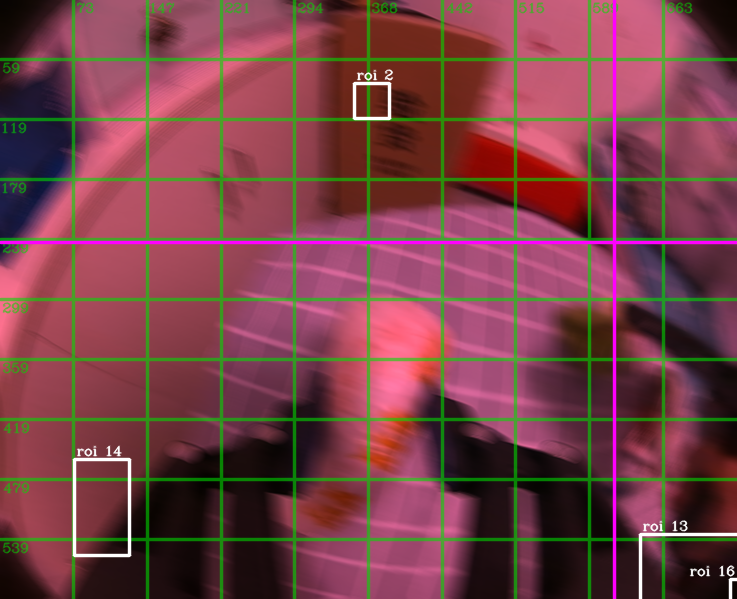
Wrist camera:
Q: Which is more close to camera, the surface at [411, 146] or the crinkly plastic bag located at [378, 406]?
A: The crinkly plastic bag located at [378, 406].
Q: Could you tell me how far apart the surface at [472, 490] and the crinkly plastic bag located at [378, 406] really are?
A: 4.2 centimetres.
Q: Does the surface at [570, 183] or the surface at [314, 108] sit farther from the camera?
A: The surface at [570, 183].
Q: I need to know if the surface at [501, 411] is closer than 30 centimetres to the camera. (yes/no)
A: Yes.
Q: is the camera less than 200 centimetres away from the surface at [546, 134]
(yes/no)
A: Yes.
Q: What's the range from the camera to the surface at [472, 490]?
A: 6.3 centimetres.
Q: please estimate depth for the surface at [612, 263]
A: 26.7 centimetres.
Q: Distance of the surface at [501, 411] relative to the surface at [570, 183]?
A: 137.2 centimetres.
